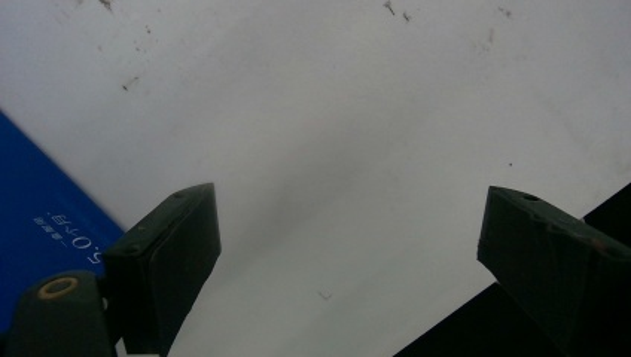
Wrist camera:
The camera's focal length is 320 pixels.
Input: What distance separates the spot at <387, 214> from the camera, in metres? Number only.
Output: 0.186
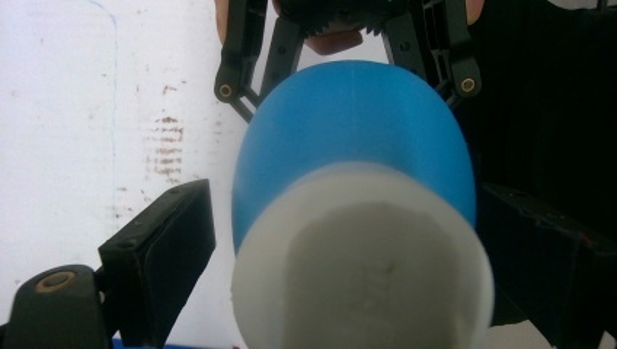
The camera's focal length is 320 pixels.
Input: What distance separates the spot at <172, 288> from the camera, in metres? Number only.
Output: 0.075
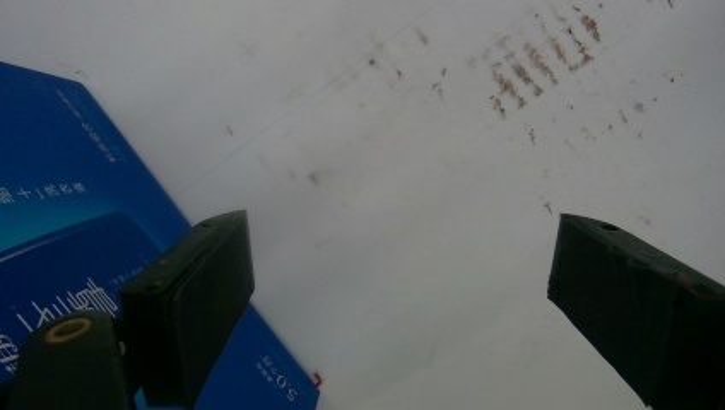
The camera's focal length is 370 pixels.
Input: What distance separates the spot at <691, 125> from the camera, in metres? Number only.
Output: 0.216
